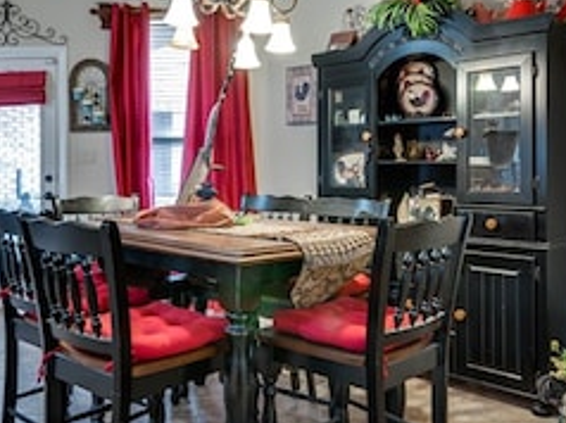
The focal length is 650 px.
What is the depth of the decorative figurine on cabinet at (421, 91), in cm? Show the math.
Opposite edges: (418, 58), (418, 117)
Physical span ≈ 32.3 cm
Apparent span = 117 − 58 = 59 px
Depth = focal length × physical span / apparent span = 650 × 32.3 / 59 = 355.8 cm
